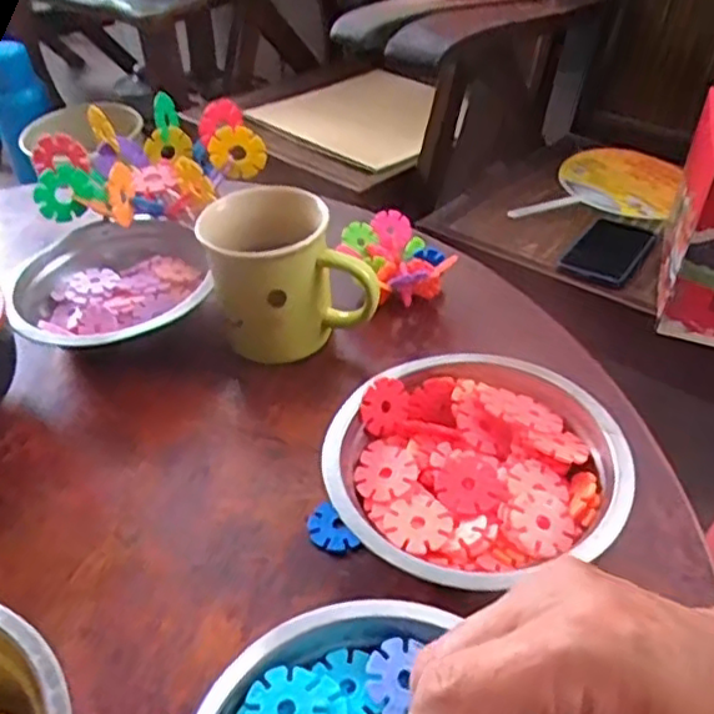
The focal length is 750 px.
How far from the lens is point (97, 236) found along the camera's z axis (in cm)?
54.6

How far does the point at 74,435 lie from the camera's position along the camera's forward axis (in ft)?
1.464

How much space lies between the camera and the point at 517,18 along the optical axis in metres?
0.921

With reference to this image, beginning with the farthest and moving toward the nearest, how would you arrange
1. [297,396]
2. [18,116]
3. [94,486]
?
[18,116] → [297,396] → [94,486]

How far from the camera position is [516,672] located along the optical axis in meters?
0.184

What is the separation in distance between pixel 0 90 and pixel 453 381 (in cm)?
128.0

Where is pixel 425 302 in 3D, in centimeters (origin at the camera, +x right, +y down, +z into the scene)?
(4.8, -3.8, 52.6)

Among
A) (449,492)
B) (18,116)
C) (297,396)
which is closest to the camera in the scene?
(449,492)

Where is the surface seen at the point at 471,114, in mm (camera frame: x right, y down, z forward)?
(159, -339, 1047)

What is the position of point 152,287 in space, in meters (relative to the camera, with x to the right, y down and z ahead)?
(-0.138, -0.047, 0.507)

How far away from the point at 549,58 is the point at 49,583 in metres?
0.962

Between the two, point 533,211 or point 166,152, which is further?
point 533,211

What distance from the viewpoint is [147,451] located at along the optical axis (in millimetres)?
437

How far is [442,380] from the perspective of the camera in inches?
16.39

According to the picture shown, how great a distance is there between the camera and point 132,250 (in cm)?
54.1

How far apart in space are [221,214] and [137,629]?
9.39 inches

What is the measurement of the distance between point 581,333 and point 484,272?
33.0 cm

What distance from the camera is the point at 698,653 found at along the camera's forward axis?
0.629 ft

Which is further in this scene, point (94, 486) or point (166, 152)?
point (166, 152)

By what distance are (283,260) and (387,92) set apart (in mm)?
942

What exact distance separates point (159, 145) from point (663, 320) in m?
0.508

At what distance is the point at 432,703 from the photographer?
18.9 cm

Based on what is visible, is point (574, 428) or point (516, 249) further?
point (516, 249)
